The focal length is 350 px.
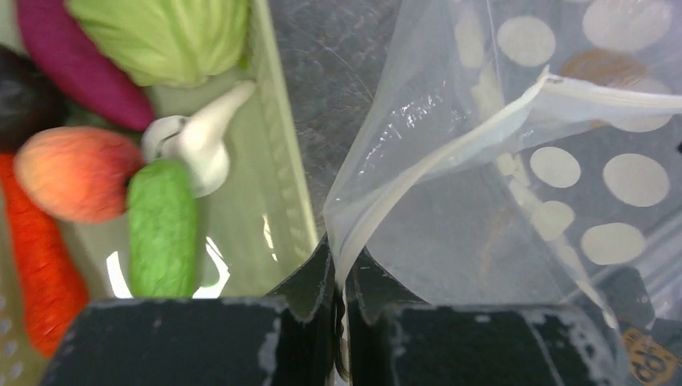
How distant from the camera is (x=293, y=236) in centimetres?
26.5

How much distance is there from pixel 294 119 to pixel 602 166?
324 millimetres

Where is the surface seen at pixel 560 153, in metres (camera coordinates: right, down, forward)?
(0.226, -0.043, 0.365)

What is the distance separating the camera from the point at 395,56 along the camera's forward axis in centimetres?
31.9

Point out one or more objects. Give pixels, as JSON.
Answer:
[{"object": "zipper", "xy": [443, 157]}]

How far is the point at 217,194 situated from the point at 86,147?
93 mm

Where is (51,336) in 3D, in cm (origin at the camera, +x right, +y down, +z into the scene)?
(-18.2, 8.8, 21.2)

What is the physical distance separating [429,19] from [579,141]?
20.6 cm

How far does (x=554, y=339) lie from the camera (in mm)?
31

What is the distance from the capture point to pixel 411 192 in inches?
12.72

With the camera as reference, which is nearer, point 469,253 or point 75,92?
point 75,92

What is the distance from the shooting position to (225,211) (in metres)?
0.276

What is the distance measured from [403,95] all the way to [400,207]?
0.338ft

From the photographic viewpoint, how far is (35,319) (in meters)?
0.213

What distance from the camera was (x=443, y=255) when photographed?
33.2cm

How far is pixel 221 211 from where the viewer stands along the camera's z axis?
27.5 centimetres

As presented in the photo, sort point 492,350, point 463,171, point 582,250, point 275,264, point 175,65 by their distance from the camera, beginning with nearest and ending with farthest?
point 492,350 → point 175,65 → point 275,264 → point 463,171 → point 582,250

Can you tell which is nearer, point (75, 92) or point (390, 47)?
point (75, 92)
